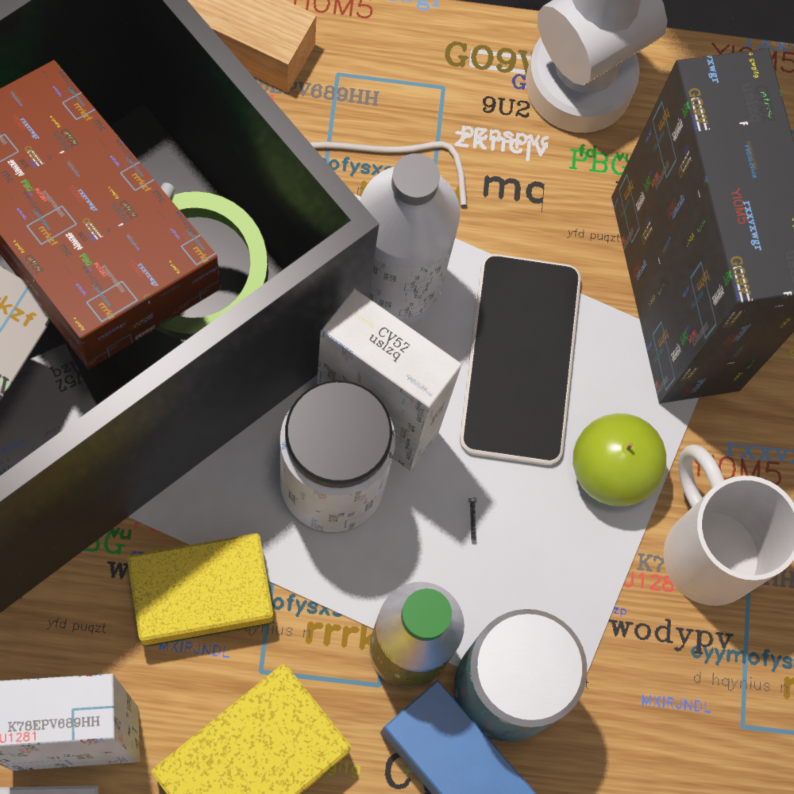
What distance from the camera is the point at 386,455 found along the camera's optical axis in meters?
1.034

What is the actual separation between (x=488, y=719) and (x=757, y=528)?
0.815 ft

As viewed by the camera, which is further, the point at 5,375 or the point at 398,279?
the point at 398,279

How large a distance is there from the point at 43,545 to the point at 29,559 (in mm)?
15

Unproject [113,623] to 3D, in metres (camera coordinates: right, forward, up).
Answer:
(-0.195, 1.129, -0.156)

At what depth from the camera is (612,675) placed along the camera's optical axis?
1.142 meters

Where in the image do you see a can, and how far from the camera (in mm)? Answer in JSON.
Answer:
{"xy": [521, 675], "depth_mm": 1026}

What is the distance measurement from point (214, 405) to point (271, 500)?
0.388 ft

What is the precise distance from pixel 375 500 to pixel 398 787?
0.638 feet

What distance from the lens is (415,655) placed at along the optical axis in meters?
1.018

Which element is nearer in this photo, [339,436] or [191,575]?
[339,436]

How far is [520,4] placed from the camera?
6.899ft

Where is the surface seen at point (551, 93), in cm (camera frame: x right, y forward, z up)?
(11.6, 123.0, 22.8)

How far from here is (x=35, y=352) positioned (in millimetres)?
1176

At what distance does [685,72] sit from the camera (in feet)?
3.403

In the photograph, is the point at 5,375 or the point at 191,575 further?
the point at 191,575

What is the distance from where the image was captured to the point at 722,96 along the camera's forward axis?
3.393ft

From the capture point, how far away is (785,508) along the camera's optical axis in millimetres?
1091
